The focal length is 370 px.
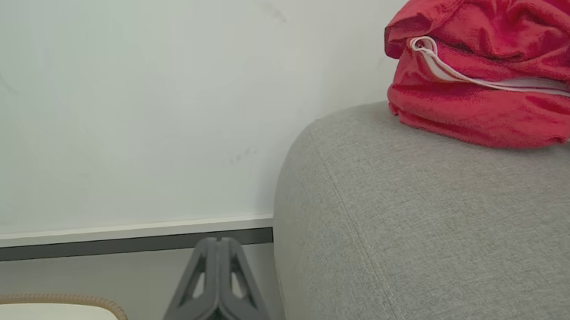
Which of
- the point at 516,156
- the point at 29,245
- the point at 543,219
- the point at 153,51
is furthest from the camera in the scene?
the point at 29,245

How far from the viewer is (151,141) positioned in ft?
2.057

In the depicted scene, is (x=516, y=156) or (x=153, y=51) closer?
(x=516, y=156)

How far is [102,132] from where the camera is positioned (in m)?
0.605

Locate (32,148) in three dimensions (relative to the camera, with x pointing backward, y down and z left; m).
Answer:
(-0.594, -0.027, 0.443)

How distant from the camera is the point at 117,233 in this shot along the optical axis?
2.264 ft

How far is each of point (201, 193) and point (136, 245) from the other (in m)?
0.192

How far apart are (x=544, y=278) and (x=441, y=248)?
2.32 inches

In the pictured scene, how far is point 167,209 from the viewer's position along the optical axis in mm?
697

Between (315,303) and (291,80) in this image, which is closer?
(315,303)

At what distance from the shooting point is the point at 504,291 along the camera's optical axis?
0.227m

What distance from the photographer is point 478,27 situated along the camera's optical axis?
13.97 inches

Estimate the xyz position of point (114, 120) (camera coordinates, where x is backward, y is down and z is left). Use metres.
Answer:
(-0.599, -0.070, 0.285)

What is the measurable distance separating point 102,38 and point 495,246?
552 millimetres

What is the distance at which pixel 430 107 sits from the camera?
1.229 ft

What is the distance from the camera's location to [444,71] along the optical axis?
0.359m

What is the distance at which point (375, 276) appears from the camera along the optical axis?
0.879ft

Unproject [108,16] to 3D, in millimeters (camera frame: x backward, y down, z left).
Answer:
(-531, -207, 253)

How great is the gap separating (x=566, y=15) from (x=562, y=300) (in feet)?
0.755

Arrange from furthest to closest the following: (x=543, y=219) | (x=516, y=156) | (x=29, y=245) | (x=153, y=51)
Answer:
(x=29, y=245) > (x=153, y=51) > (x=516, y=156) > (x=543, y=219)

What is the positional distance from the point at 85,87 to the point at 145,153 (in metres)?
0.142

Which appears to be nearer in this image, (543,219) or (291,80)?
(543,219)

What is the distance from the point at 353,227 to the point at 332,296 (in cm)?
6.1
